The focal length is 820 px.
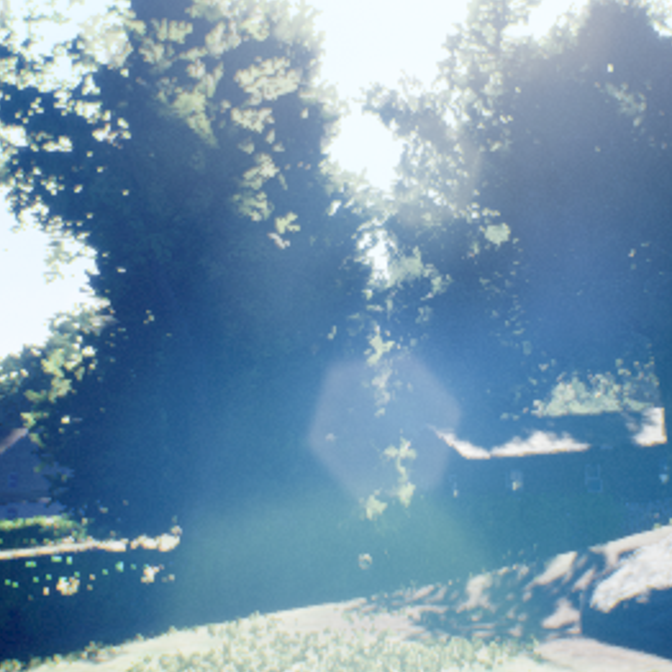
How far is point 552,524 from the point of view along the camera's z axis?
89.6ft

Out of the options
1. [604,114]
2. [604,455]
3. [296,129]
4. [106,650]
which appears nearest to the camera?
[106,650]

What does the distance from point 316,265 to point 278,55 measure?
9.30 metres

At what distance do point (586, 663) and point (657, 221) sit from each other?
34.6 m

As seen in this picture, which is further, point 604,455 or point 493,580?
point 604,455

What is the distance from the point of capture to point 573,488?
153ft

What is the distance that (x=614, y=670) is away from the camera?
30.6ft

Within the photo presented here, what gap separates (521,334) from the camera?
150 ft

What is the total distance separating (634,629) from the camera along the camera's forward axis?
10.6 meters

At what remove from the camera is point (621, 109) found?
36.9 metres

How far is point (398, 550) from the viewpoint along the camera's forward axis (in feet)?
81.6

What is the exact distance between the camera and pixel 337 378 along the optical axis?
104 ft

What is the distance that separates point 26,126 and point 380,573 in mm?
16678

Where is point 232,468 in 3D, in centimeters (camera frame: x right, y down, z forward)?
(-340, 440, 2905)

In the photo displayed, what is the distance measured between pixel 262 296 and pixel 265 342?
3.63 meters

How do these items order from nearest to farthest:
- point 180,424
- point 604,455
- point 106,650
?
1. point 106,650
2. point 180,424
3. point 604,455

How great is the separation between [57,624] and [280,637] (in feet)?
35.4

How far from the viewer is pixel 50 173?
79.2 ft

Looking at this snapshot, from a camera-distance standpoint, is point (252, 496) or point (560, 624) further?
point (252, 496)

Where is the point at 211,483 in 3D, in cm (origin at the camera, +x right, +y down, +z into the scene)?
(-378, 453, 2686)

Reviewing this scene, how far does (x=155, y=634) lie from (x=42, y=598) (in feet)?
21.0

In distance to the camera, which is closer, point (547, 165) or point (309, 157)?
point (309, 157)

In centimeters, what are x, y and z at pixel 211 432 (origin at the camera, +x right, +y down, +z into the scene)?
(-386, 297, 2727)
